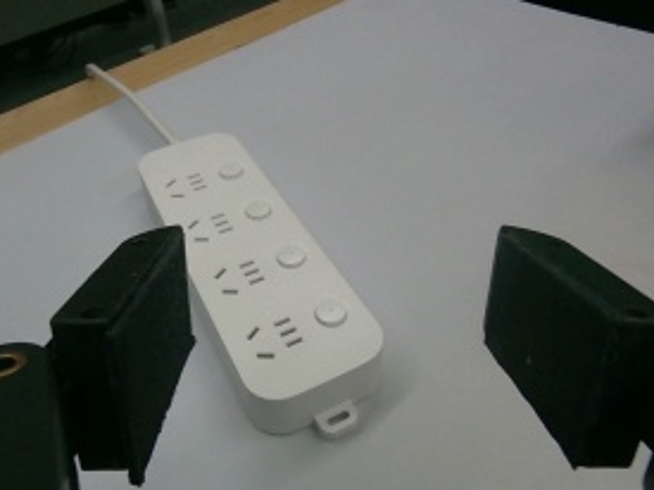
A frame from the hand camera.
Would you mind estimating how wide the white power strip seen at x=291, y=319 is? Maybe 69 mm.
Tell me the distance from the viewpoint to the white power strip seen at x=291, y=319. Around 245 mm.
